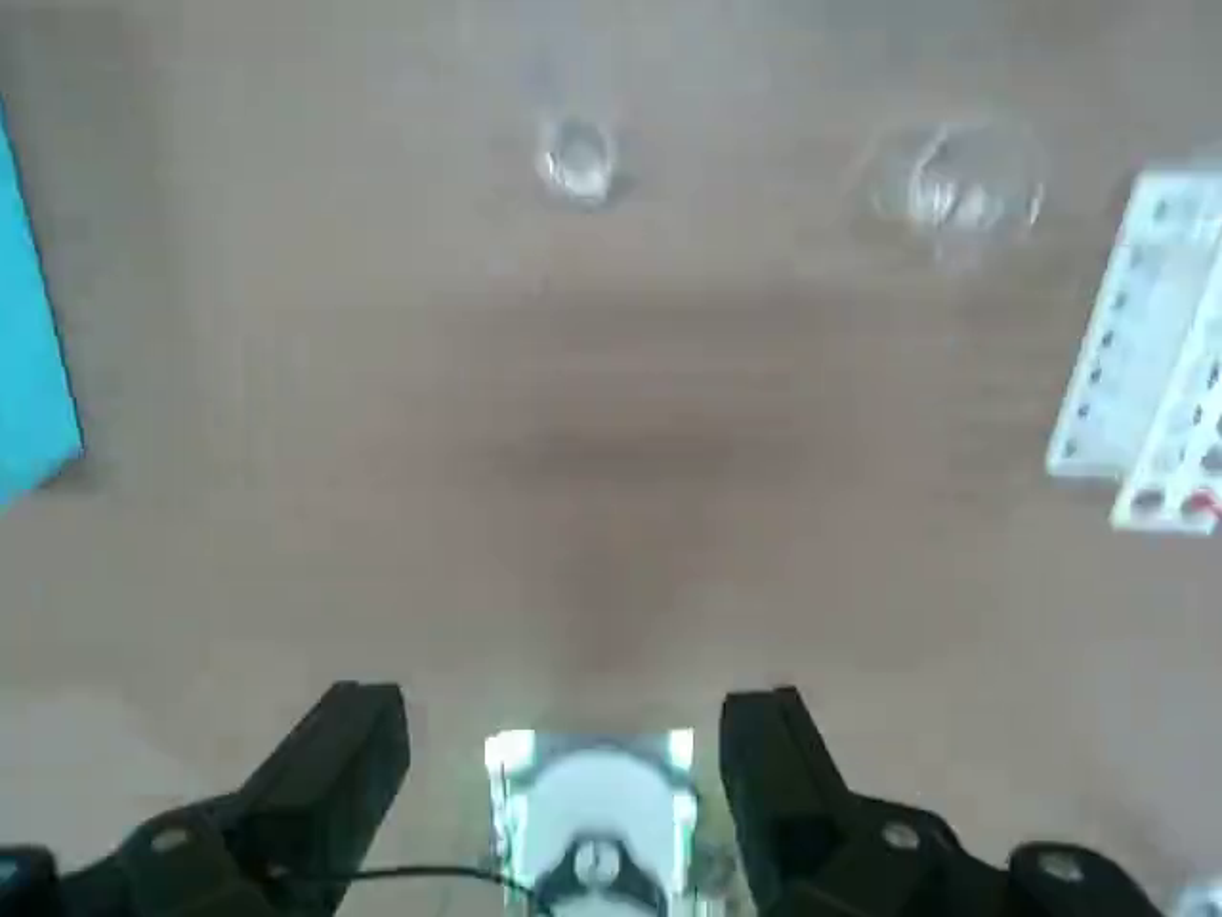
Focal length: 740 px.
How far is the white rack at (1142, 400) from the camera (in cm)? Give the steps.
Real size: about 23.4 cm
Opposite edges: (1134, 184), (1134, 528)
Apparent size = 528 - 184 = 344 px
Distance from the camera = focal length * real size / apparent size = 740 * 23.4 / 344 = 50.3 cm
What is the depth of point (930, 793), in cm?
72.3
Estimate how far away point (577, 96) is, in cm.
48.1
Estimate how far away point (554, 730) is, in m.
0.692
